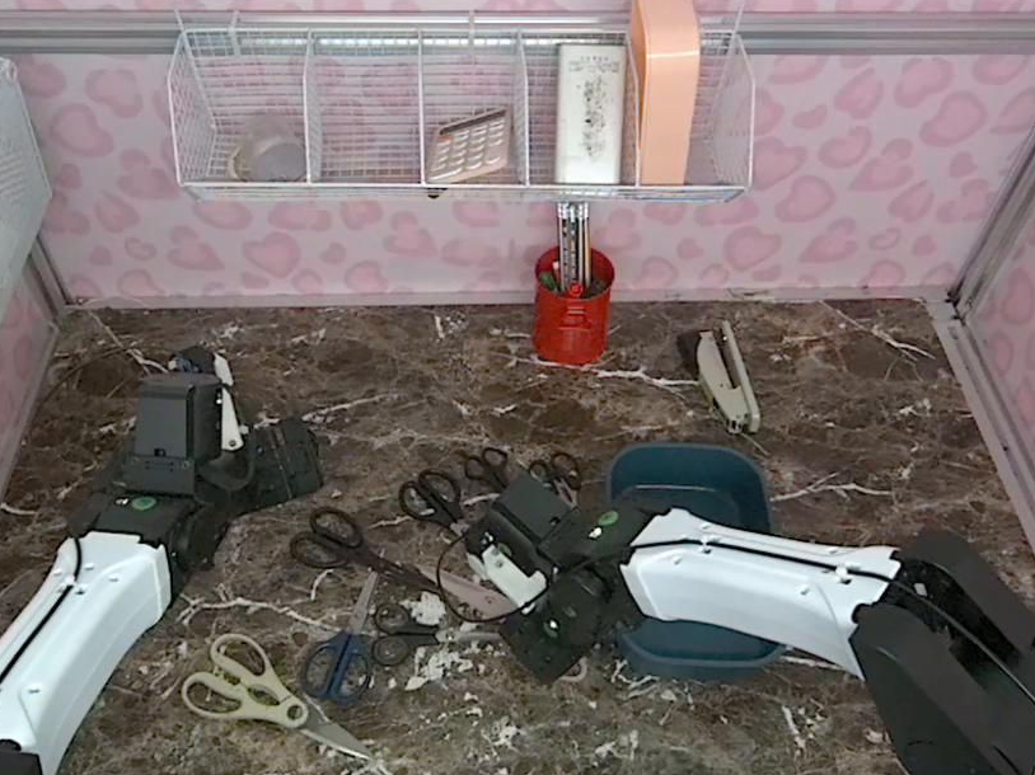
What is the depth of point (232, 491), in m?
0.742
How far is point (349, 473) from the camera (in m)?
1.069
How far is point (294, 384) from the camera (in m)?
1.158
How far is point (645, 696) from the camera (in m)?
0.905
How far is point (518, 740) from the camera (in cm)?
87.8
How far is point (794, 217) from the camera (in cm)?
118.3
